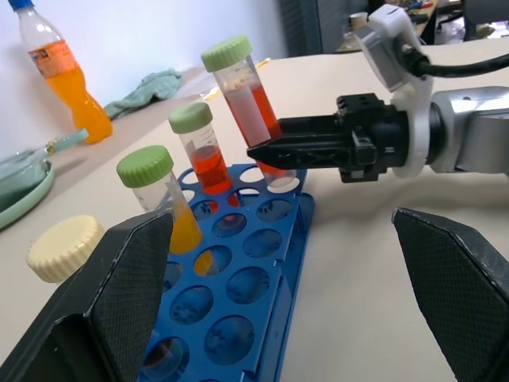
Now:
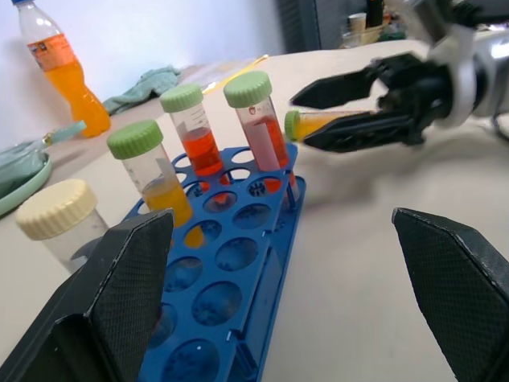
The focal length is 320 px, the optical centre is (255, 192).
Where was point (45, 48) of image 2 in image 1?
[46, 55]
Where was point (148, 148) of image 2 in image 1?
[159, 177]
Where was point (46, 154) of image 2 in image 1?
[48, 163]
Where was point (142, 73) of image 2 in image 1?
[143, 77]
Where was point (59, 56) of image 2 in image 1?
[61, 63]
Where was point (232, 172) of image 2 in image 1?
[241, 192]
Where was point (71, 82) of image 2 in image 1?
[72, 89]
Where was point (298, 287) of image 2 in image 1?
[308, 314]
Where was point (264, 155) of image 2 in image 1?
[273, 176]
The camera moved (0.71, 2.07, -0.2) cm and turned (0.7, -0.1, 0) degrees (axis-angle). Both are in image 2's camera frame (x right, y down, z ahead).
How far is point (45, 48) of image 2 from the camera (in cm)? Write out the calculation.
In image 1: (46, 55)
Lens distortion: small
Without the rotation = (46, 55) rotated by (-0.7, 0.1, 0) degrees = (48, 60)
Disparity in y = 60 - 48 = 12 px
Pixels from centre = 60 - 192 = -132 px
Depth = (focal length * move down - pixels from centre * move ahead) / disparity = (320 * 2.07 - (-132) * (-0.2)) / 12 = (662.4 - 26.4) / 12 = 636 / 12 = 53.0 cm
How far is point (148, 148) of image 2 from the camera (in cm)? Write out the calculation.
In image 1: (159, 177)
Lens distortion: small
Without the rotation = (159, 177) rotated by (-0.7, 0.1, 0) degrees = (160, 181)
Disparity in y = 181 - 148 = 33 px
Pixels from centre = 181 - 192 = -11 px
Depth = (focal length * move down - pixels from centre * move ahead) / disparity = (320 * 2.07 - (-11) * (-0.2)) / 33 = (662.4 - 2.2) / 33 = 660.2 / 33 = 20.0 cm
